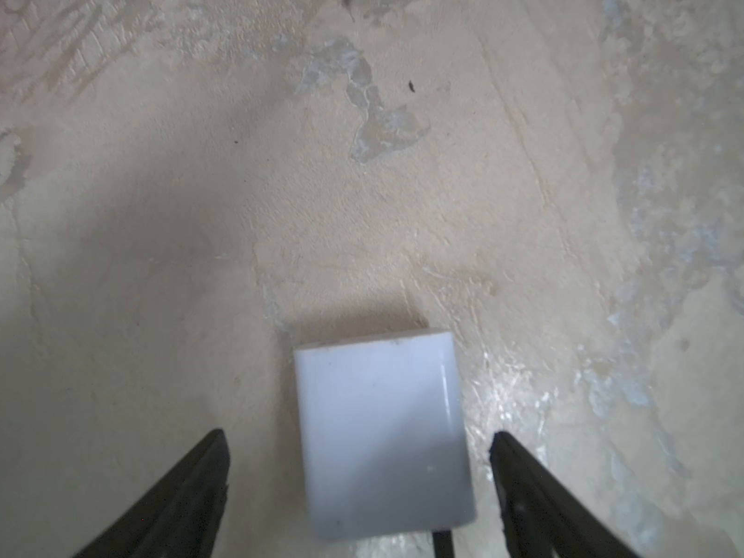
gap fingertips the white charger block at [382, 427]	0.01 metres.
